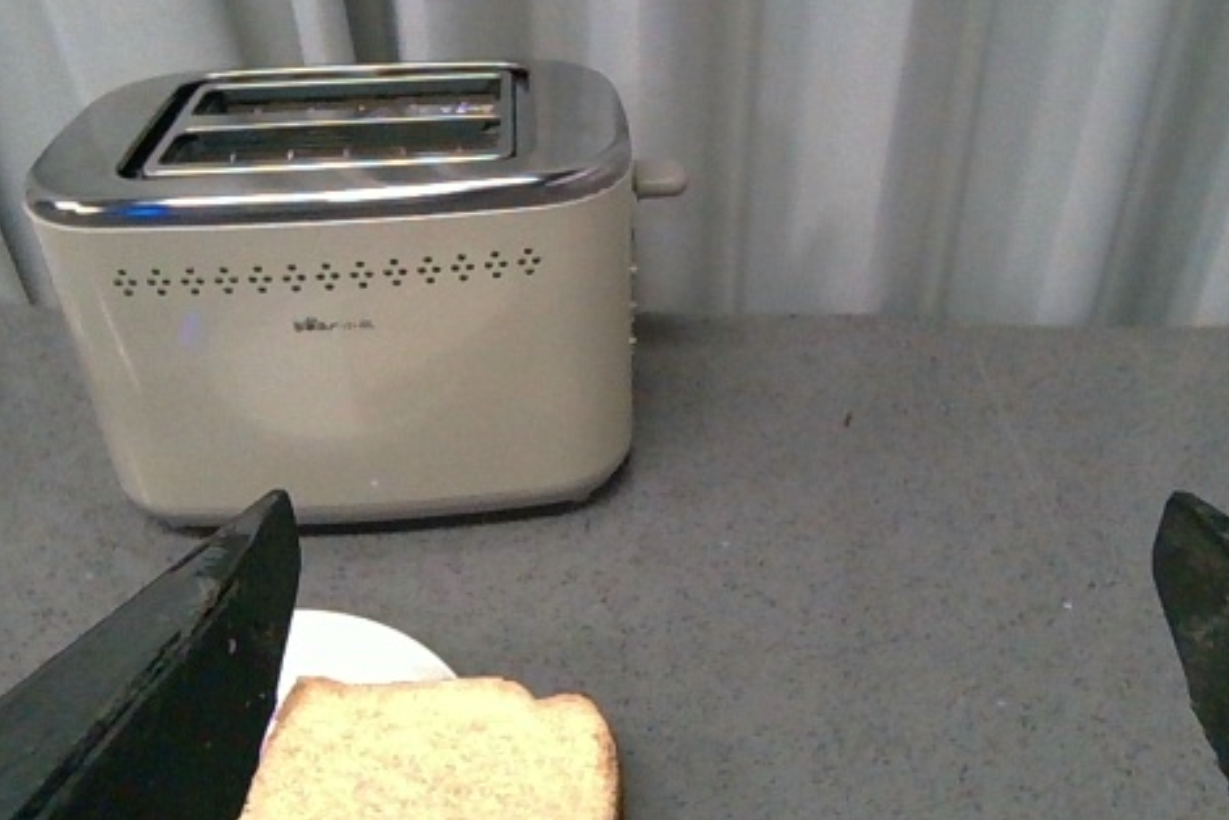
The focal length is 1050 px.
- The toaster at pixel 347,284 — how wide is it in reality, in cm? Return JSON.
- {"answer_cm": 24.1}
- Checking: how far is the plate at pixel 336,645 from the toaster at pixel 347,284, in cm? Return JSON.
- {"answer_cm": 14.9}
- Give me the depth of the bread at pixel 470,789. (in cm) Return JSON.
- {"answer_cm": 35.3}
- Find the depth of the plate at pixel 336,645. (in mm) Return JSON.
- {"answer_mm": 428}
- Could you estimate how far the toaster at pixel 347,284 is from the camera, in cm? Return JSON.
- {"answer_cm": 42.2}
